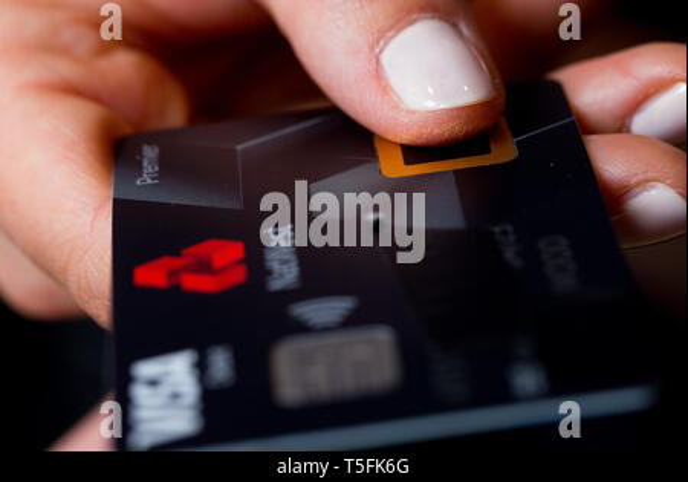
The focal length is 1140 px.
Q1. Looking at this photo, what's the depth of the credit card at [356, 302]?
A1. Around 11.8 centimetres

